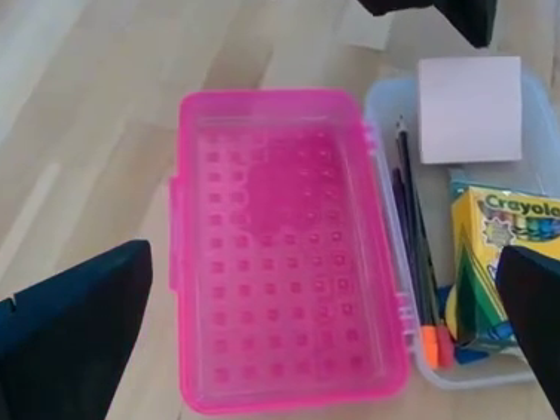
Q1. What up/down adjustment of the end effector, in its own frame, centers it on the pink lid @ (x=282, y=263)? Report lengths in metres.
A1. 0.109 down

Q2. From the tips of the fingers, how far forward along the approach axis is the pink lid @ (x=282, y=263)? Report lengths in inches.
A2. 7.8

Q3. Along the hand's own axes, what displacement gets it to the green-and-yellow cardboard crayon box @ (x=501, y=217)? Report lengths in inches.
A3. 5.0 to the right, 2.6 down, 7.1 forward

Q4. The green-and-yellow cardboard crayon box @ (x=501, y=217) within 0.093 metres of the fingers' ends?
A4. no

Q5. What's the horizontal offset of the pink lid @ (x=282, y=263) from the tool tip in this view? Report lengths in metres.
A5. 0.010 to the left

